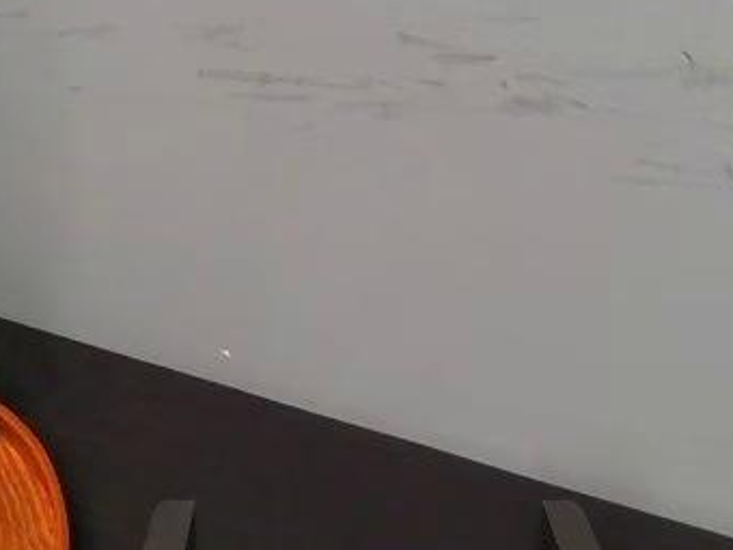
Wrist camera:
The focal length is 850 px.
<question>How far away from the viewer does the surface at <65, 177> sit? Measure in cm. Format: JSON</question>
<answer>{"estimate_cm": 45.3}</answer>
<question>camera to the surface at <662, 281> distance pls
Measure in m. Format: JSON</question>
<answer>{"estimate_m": 0.345}</answer>
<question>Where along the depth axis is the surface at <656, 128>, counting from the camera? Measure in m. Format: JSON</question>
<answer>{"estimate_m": 0.324}</answer>
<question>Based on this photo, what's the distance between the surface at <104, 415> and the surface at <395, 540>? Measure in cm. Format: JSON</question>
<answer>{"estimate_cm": 16.7}</answer>
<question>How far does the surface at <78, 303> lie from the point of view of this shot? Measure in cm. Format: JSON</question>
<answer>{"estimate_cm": 48.7}</answer>
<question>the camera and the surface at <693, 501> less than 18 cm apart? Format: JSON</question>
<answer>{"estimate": false}</answer>
